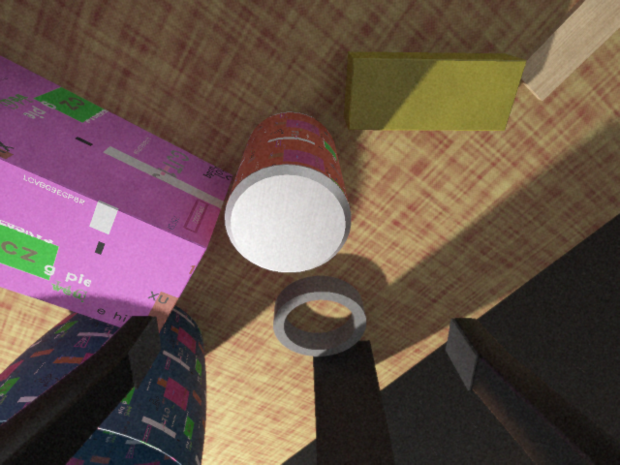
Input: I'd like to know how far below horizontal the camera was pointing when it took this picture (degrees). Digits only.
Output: 56
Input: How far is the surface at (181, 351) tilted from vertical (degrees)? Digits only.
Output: 13
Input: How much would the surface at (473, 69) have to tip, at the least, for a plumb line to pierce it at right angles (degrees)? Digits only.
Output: 0
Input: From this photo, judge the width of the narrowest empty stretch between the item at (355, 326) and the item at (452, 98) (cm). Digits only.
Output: 16
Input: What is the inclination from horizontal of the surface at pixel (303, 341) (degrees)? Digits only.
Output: 89
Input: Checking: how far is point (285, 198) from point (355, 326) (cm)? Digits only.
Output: 23
